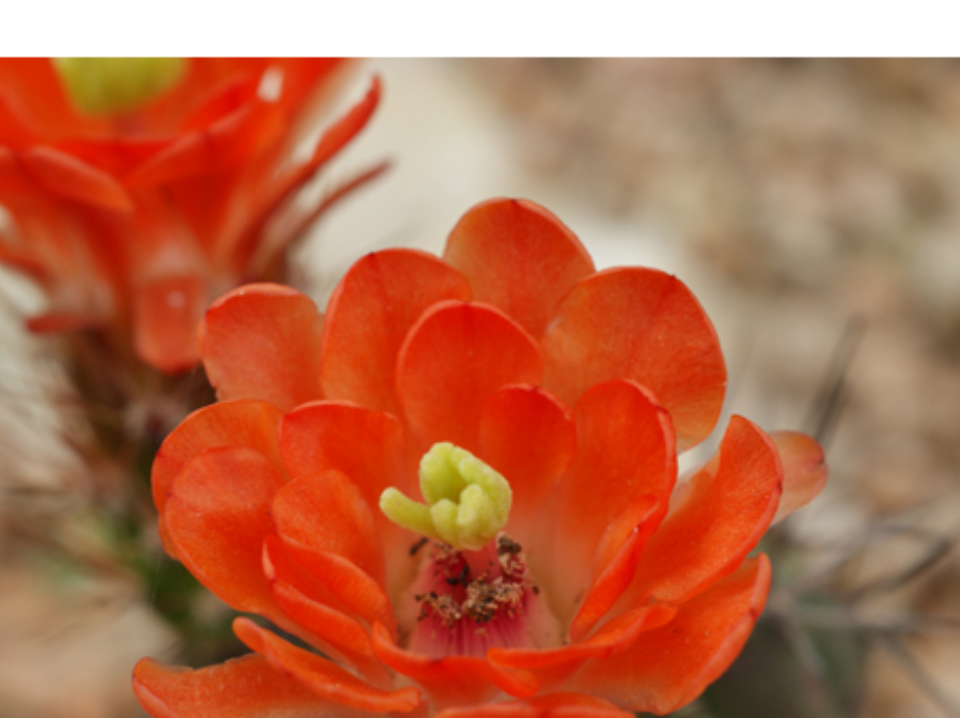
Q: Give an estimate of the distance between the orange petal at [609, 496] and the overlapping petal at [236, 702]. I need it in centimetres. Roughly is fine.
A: 3
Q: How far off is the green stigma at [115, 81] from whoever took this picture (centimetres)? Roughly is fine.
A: 17
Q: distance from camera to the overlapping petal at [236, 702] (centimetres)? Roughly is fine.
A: 13
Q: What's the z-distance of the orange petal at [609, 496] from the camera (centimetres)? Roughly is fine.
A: 14
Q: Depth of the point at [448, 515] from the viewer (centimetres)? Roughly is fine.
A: 13
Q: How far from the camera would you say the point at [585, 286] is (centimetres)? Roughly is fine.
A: 13
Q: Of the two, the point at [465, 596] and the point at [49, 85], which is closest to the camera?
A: point at [465, 596]
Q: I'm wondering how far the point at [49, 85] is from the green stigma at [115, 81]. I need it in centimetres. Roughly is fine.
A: 1
